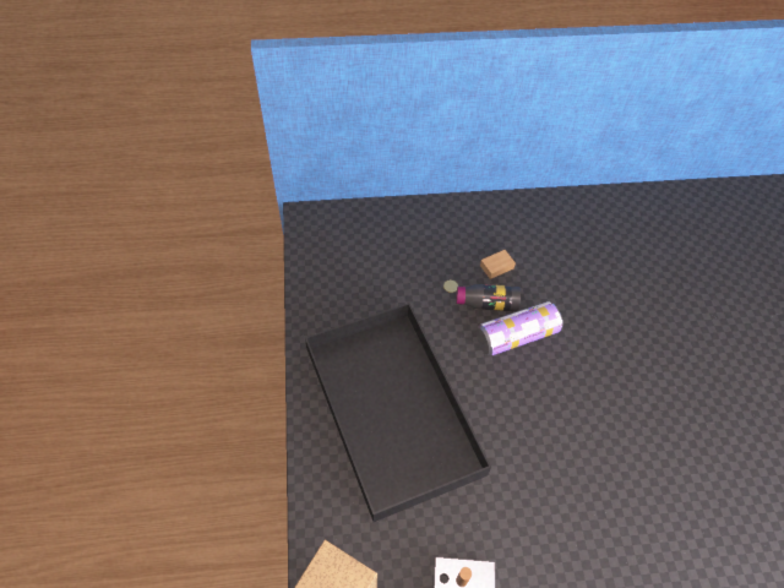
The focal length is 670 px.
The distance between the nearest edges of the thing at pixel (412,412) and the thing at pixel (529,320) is 8.4 centimetres.
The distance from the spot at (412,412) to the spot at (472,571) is 24.6 centimetres.
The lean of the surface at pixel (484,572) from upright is 90°.
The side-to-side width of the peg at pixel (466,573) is 1.6 centimetres.
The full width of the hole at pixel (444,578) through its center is 1.4 centimetres.
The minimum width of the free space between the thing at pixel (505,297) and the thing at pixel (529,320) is 0.9 centimetres.
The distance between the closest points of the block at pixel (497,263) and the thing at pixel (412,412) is 16.4 centimetres.
